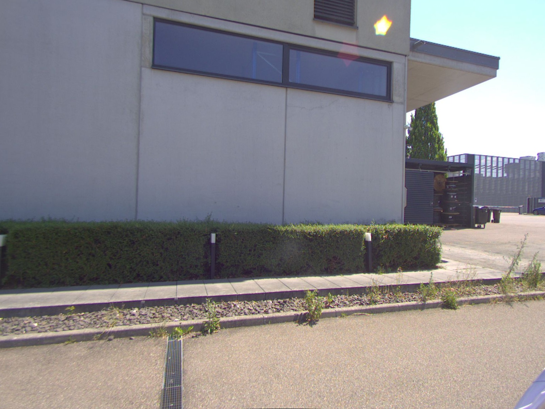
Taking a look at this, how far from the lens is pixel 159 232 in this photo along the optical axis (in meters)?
5.38

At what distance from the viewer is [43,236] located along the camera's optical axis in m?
4.94

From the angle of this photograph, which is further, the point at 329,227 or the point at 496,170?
the point at 496,170

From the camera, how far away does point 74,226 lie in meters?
5.06

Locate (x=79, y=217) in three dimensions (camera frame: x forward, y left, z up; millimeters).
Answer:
(6188, 3449, -218)

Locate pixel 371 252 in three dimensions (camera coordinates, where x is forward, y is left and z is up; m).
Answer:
(6.39, -1.89, -0.88)

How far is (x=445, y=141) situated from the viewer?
927 inches

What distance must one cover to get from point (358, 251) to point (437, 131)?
20.4 meters

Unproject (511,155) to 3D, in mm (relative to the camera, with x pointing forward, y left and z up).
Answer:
(55299, -40050, 7803)

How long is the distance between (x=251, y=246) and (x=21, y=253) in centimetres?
330

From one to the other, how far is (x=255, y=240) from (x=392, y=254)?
276 cm

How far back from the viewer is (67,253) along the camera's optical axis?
5.08 m

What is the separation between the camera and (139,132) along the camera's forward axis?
6.45 metres

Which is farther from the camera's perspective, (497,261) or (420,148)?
(420,148)

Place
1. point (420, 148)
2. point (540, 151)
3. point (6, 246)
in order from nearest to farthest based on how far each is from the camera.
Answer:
point (6, 246) < point (420, 148) < point (540, 151)

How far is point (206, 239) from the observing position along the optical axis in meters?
6.24

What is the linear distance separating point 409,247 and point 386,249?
1.82ft

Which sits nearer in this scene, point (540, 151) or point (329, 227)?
point (329, 227)

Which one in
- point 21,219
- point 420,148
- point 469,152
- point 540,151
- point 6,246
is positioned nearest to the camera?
point 6,246

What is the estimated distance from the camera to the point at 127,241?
5.30 meters

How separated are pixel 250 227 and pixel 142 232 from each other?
5.58ft

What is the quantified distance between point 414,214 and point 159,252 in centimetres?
1523

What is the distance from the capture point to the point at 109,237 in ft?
17.0
